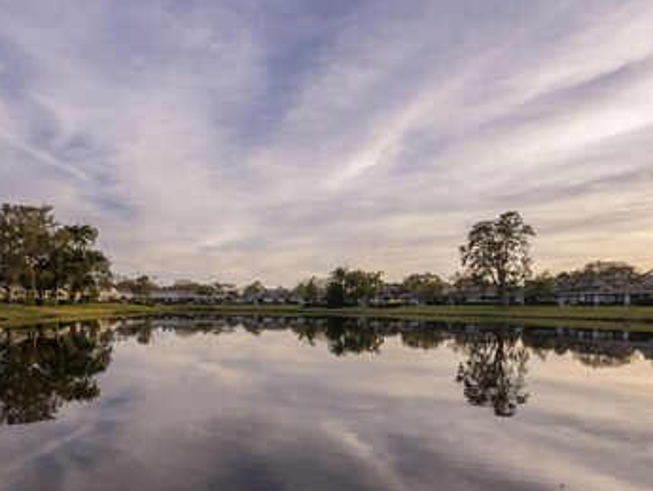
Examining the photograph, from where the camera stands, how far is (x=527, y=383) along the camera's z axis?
22.1 metres

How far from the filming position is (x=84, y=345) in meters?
34.4

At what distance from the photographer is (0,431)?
502 inches

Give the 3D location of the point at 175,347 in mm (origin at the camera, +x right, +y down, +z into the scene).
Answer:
(-9991, 6788, 35126)

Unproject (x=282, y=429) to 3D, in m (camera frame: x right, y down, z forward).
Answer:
(-1.15, 4.77, 13.90)

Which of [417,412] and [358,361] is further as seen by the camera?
[358,361]

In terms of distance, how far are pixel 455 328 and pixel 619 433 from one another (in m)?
46.4

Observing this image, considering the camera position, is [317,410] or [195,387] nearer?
[317,410]

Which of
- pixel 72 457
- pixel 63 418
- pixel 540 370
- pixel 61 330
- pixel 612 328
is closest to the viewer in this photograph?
pixel 72 457

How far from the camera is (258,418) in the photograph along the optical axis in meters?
15.1

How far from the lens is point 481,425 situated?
48.5ft

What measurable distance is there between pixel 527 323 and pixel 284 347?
156 ft

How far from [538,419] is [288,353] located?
18.8 meters

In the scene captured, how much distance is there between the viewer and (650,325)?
6518 cm

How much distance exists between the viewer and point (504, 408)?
56.4 ft

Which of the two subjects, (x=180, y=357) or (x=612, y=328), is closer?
(x=180, y=357)

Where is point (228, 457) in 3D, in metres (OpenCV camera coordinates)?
(-2.11, 4.54, 11.31)

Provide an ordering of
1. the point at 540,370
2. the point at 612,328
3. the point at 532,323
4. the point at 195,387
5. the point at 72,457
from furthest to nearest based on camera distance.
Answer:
the point at 532,323 → the point at 612,328 → the point at 540,370 → the point at 195,387 → the point at 72,457

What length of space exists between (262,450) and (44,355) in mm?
21365

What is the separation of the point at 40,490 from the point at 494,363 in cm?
2400

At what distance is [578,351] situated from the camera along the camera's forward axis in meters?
35.8

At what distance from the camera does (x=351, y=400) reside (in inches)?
703

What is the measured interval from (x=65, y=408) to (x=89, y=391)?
9.40 ft
